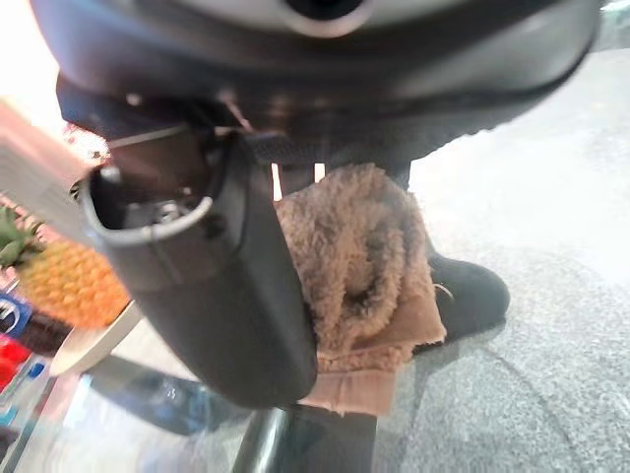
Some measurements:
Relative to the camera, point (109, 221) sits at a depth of 0.057 m.
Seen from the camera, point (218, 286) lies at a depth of 0.061 m.
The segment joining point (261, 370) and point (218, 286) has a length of 0.030 m.
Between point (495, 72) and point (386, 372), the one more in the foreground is point (495, 72).
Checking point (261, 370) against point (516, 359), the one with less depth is point (261, 370).
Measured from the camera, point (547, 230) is 0.508 m away.
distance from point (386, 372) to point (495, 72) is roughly 0.081 m
